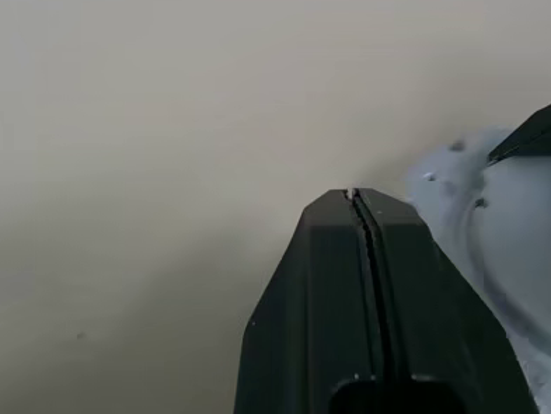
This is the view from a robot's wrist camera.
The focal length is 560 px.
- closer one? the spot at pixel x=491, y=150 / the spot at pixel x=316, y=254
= spot at pixel x=316, y=254
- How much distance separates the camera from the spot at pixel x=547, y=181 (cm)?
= 14.3
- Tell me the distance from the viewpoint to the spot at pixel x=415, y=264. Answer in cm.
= 6.8
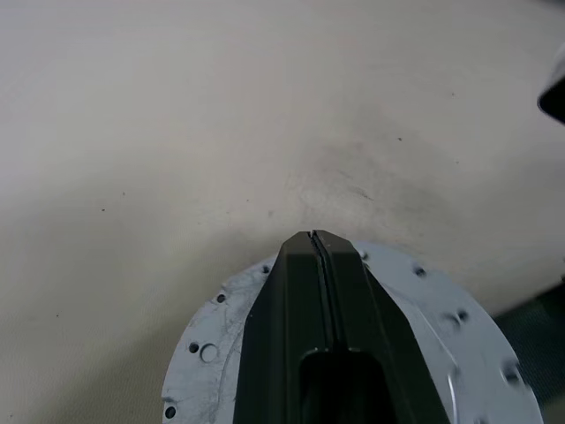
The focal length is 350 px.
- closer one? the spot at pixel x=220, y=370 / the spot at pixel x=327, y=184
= spot at pixel x=220, y=370
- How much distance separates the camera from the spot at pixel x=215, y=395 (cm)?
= 8.6
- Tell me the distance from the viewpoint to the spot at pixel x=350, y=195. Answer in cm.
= 17.1
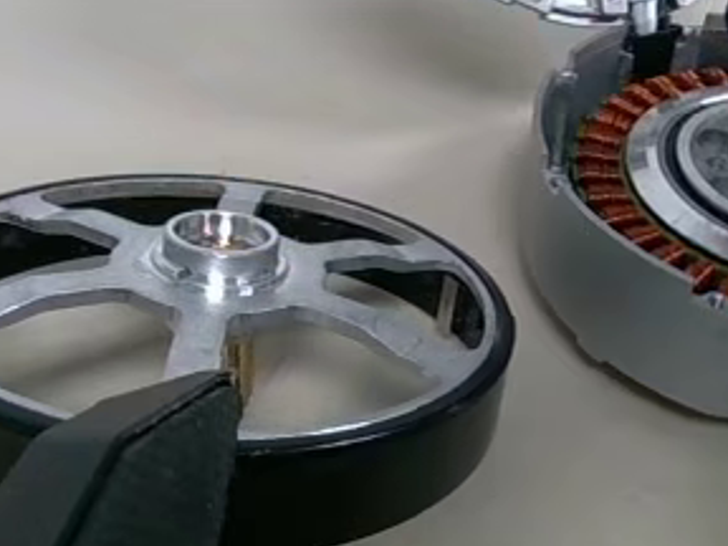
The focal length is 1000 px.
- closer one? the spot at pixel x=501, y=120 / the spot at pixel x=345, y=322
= spot at pixel x=345, y=322
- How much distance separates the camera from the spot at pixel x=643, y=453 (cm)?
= 14.9
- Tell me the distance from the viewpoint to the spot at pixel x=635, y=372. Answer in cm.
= 15.6
